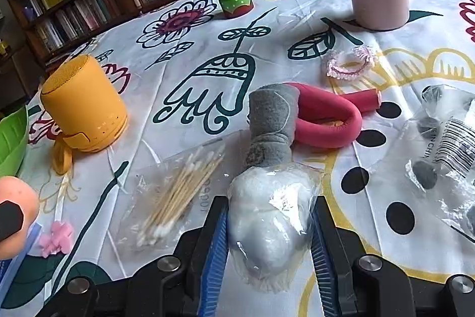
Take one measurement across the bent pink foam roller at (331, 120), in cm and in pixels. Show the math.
True span ~ 3.8 cm
Endpoints: (329, 149), (334, 93)
Span in pixels = sqrt((334 - 329)**2 + (149 - 93)**2) = 56 px
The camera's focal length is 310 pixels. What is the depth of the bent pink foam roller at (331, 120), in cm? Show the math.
Depth = focal length * true span / span in pixels = 310 * 3.8 / 56 = 21.0 cm
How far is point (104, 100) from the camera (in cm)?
26.3
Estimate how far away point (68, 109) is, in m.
0.238
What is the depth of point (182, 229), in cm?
18.7
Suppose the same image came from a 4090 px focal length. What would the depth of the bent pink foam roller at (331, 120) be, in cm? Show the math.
Depth = focal length * true span / span in pixels = 4090 * 3.8 / 56 = 277.5 cm
